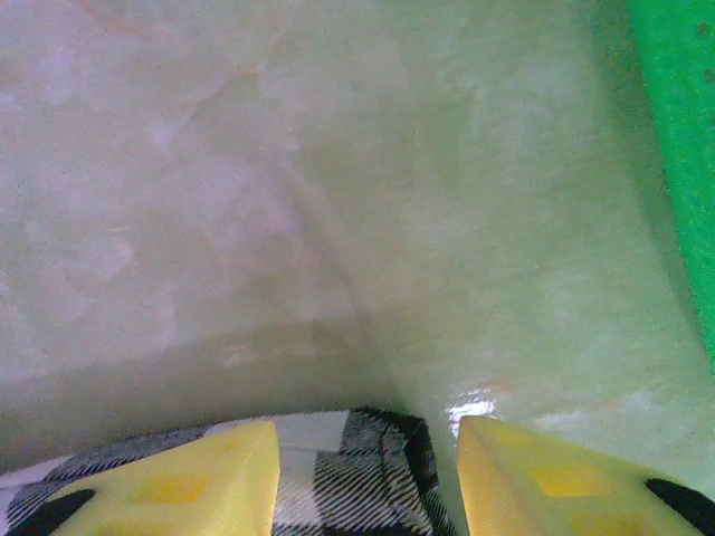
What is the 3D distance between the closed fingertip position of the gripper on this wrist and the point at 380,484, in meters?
0.014

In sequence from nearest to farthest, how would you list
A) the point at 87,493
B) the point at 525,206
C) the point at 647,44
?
the point at 87,493
the point at 647,44
the point at 525,206

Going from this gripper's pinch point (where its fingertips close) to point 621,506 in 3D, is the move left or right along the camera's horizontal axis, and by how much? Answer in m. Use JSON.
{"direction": "right", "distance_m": 0.033}

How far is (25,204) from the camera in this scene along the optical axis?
0.110 meters

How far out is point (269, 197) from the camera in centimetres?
11.0

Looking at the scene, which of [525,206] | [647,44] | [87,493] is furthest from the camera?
[525,206]

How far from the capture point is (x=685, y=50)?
0.267 feet

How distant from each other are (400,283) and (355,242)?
0.64 inches

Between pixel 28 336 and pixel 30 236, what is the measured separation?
0.095 ft

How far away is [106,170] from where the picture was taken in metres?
0.108

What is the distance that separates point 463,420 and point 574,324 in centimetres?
5.3

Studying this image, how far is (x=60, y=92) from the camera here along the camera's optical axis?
0.338 feet

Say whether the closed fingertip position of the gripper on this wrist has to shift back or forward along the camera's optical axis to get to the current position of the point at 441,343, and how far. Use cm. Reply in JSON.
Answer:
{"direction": "forward", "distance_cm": 2.9}

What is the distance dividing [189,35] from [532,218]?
0.311ft

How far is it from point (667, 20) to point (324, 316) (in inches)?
3.88

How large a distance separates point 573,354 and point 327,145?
90mm

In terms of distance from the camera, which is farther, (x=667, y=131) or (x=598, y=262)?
(x=598, y=262)

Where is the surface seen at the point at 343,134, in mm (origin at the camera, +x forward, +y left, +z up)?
(107, 4, 33)

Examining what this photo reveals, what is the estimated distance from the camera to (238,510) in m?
0.067

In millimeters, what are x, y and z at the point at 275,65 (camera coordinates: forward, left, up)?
(102, 20, 48)

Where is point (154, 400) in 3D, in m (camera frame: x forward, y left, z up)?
(0.125, 0.060, -0.038)

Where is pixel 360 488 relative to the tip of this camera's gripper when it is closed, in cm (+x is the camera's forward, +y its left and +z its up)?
(0.6, 0.2, -1.4)

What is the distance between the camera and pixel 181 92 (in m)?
0.103

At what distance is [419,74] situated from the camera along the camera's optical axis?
0.103 metres

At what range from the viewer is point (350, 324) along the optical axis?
12.0cm

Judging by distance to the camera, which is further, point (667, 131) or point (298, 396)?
point (298, 396)
